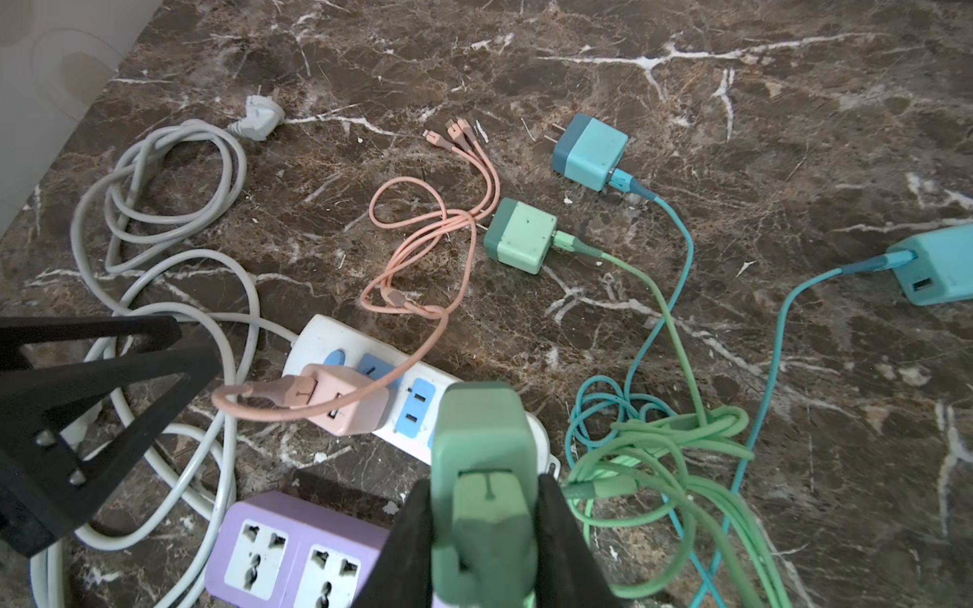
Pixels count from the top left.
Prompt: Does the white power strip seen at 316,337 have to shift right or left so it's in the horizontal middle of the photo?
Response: right

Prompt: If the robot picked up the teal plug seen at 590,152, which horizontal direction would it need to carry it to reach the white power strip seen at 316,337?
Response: left

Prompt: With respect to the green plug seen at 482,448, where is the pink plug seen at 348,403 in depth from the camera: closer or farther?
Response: farther

